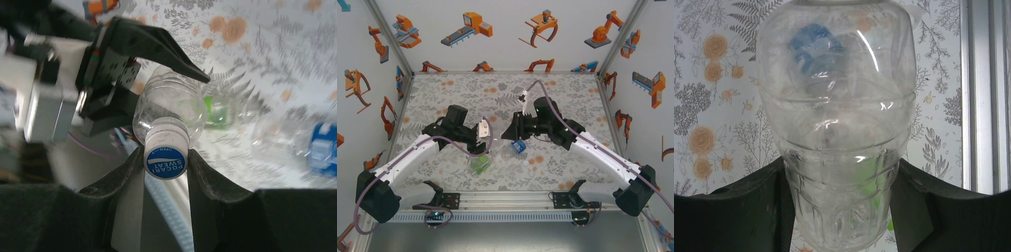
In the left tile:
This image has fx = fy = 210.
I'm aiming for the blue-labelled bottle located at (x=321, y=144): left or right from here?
Right
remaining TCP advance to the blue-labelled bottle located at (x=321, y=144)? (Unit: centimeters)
Approximately 5.3 cm
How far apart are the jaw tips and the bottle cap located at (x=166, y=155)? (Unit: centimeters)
Approximately 2.2 cm
